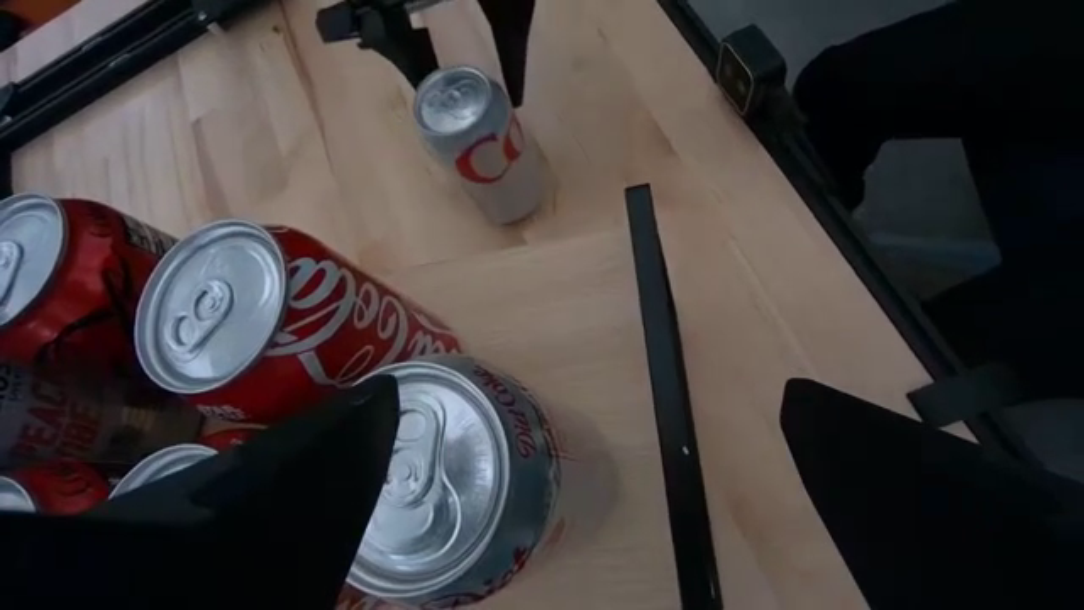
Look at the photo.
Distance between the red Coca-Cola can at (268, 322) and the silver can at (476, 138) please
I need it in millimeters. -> 190 mm
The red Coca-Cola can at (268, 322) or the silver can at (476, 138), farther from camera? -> the silver can
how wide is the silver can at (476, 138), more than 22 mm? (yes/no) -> yes
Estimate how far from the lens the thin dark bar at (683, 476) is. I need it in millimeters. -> 196 mm
